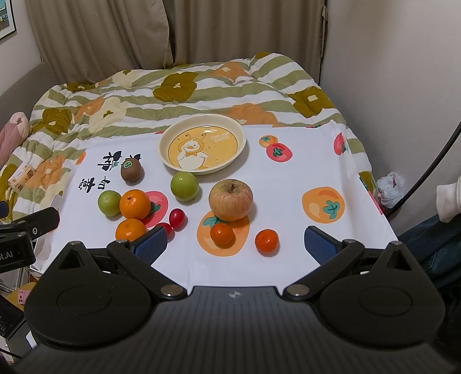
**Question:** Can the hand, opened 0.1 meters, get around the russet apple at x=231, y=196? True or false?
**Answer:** true

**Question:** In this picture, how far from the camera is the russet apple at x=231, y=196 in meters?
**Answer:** 0.336 meters

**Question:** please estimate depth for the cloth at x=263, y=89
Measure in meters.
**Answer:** 0.951 meters

